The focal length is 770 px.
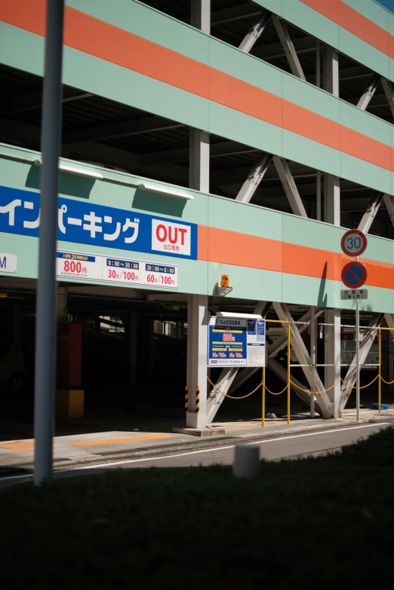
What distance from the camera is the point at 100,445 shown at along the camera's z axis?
15227 mm

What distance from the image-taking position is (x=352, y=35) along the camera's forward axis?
2327 centimetres

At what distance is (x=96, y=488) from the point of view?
543 centimetres

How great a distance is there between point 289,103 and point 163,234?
632 centimetres

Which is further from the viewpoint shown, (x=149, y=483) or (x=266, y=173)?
(x=266, y=173)

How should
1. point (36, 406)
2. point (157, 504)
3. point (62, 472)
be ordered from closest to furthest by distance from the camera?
point (157, 504) < point (36, 406) < point (62, 472)

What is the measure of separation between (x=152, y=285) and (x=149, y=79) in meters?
4.36

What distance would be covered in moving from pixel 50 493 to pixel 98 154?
55.9 ft

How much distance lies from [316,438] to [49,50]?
13.1 m

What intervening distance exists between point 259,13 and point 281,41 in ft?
3.56

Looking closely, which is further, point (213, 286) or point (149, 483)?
point (213, 286)

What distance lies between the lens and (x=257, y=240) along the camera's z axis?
19.3 metres

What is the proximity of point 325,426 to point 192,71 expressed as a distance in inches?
374

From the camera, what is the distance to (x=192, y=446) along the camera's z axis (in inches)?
601

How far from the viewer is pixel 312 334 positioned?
71.3 ft

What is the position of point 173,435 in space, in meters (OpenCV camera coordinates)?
(-0.51, 3.13, 16.97)

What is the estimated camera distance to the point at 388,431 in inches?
363

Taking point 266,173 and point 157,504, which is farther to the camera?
point 266,173

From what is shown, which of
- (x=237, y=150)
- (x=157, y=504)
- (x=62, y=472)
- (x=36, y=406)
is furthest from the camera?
(x=237, y=150)

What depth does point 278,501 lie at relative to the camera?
15.6ft

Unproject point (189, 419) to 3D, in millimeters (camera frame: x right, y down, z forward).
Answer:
(-184, 2898, 17828)

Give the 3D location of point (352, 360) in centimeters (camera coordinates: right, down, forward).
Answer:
(479, 202, 2355)

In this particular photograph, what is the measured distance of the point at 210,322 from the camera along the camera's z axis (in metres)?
17.9
